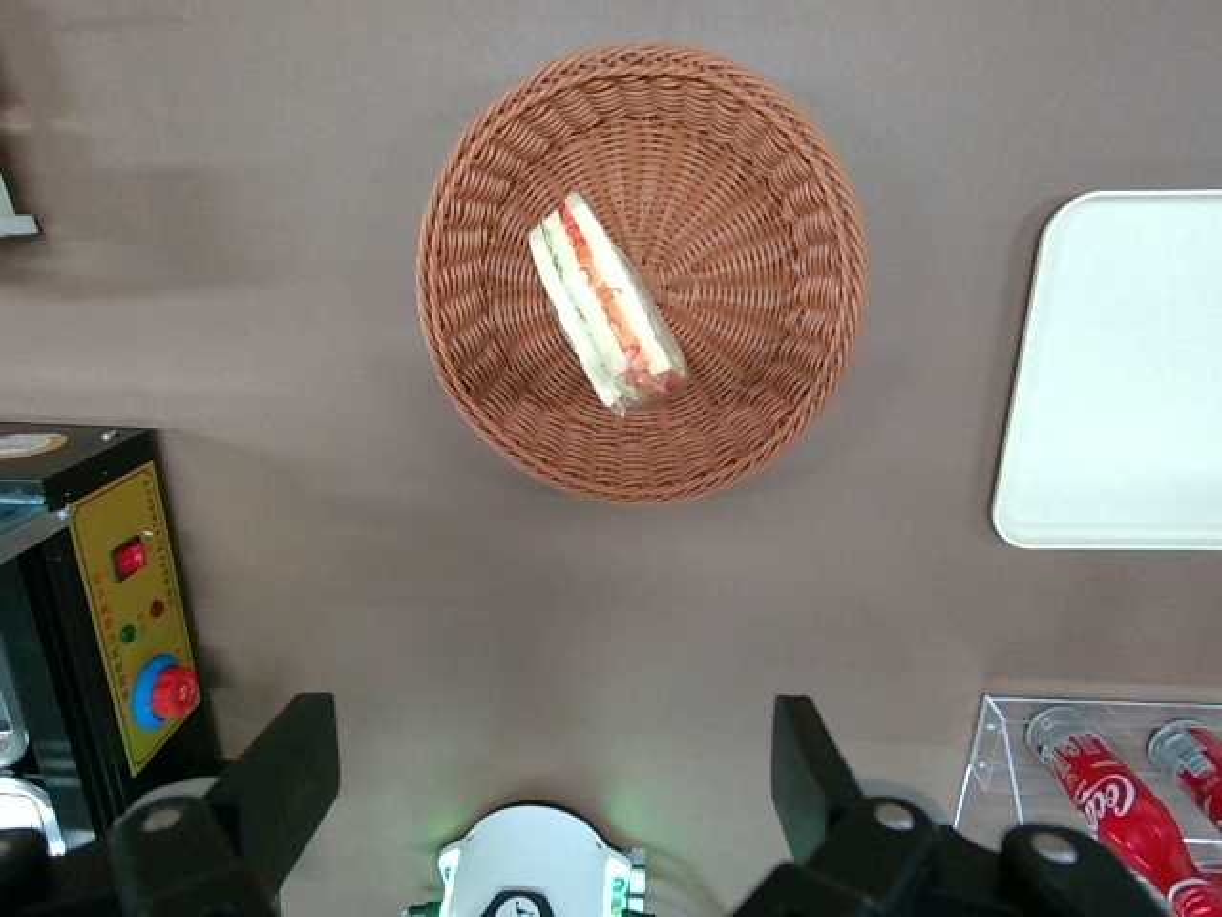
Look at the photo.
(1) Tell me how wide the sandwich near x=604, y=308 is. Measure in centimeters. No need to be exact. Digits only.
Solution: 5
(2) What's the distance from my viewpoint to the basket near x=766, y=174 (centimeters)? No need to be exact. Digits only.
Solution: 49
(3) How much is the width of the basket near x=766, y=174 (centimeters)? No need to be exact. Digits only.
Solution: 29
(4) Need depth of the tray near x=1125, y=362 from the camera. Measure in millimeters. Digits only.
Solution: 536
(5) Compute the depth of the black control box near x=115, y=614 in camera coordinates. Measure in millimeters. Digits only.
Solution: 539
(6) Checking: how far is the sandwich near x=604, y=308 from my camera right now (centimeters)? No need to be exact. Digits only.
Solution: 44
